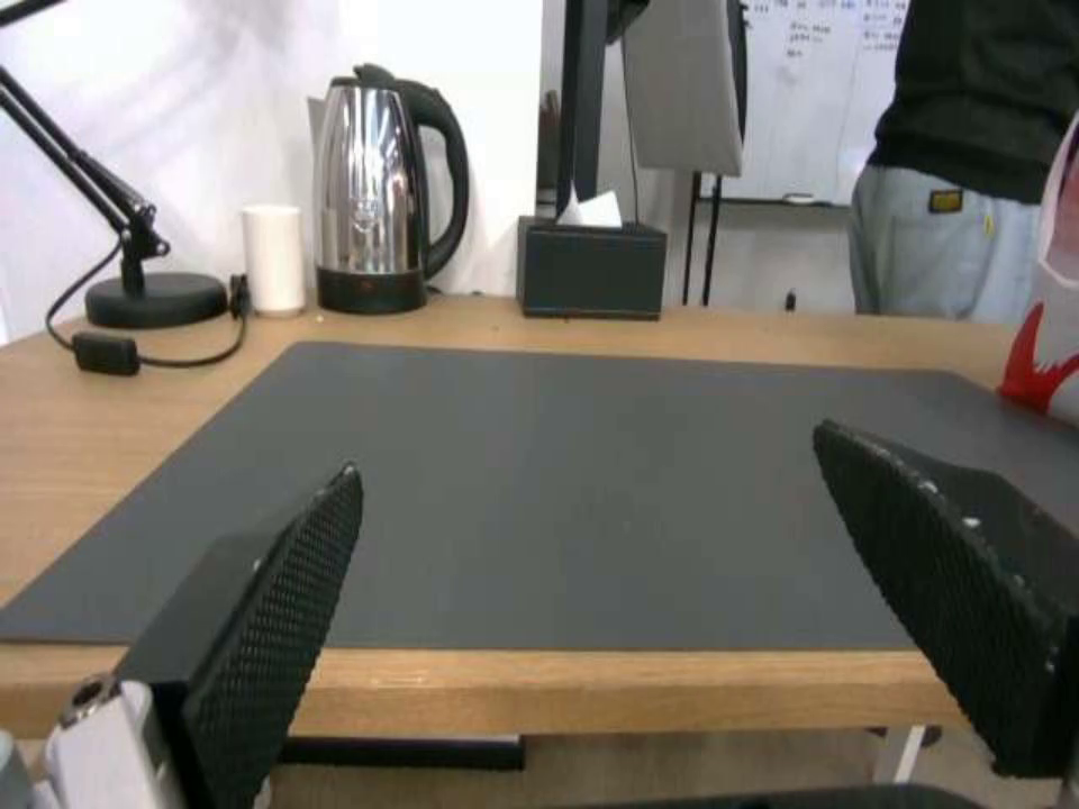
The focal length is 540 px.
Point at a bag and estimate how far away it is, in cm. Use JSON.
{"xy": [1043, 363], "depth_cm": 53.7}
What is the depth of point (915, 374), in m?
0.640
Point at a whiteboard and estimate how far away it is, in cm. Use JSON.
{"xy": [822, 54], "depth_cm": 239.0}
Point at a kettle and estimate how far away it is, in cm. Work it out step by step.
Pixel: (377, 254)
Edges: (315, 188), (468, 188)
Size in the image = 468 - 315 = 153 px
Physical size ~ 19.9 cm
Depth = focal length * physical size / size in the image = 540 * 19.9 / 153 = 70.2 cm
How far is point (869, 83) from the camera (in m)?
2.408
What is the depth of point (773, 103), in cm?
247.0
